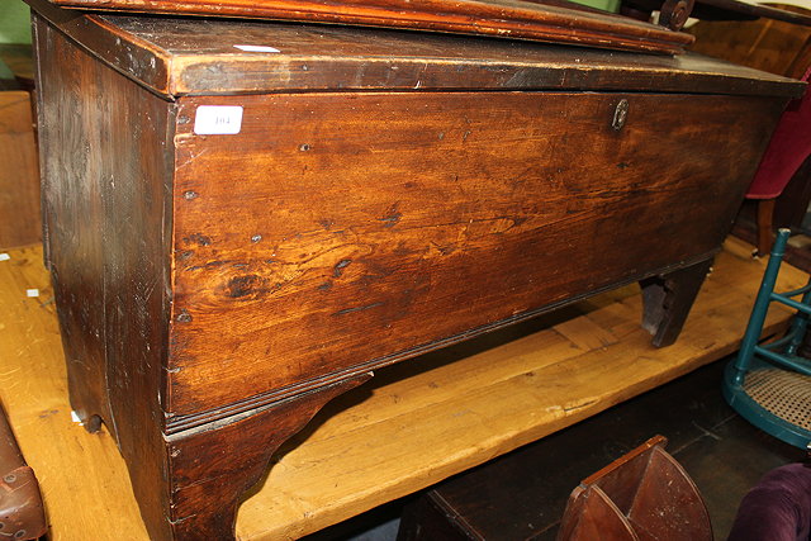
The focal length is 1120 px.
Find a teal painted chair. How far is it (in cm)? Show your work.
Position in the image: (773, 364)
Edges: (773, 435), (781, 229)
Apparent size = √((781 − 773)² + (435 − 229)²) = 206 px
Actual size ≈ 45.0 cm
Distance from the camera = focal length × actual size / apparent size = 1120 × 45.0 / 206 = 244.7 cm
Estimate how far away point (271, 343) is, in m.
1.63
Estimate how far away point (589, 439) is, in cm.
231.7
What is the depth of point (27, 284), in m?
2.21
